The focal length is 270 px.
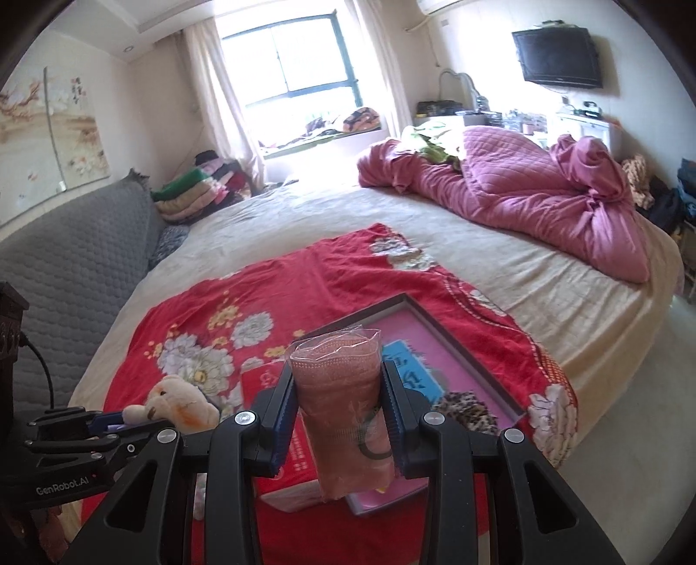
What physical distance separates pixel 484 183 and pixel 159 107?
3.220 meters

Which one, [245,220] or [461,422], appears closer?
[461,422]

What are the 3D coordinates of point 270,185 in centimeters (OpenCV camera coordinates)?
(-70.3, -109.6, 239.6)

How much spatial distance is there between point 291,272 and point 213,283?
9.94 inches

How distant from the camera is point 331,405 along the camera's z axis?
111 millimetres

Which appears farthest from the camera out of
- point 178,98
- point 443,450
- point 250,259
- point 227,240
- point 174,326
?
point 178,98

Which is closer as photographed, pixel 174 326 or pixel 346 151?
pixel 174 326

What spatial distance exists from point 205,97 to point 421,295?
2837 mm

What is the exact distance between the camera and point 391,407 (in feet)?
0.286

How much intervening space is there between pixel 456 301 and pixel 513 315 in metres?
0.111

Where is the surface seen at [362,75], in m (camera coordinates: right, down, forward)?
(0.260, -2.999, 2.707)

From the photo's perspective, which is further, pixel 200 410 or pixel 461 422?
pixel 461 422

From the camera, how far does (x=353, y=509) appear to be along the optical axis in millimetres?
214

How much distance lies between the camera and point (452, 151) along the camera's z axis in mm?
939

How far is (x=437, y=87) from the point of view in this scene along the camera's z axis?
97.09 inches

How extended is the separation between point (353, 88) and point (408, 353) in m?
3.912

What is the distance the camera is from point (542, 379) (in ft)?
0.937

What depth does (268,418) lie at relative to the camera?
7.9 centimetres

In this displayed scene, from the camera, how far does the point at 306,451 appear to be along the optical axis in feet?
0.786

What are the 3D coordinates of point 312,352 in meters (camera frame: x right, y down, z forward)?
(-0.013, 0.024, 0.114)

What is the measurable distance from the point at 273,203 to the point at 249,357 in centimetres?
117.9

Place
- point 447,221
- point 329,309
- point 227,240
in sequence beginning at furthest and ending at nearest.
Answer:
1. point 227,240
2. point 447,221
3. point 329,309

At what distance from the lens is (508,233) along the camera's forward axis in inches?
24.26
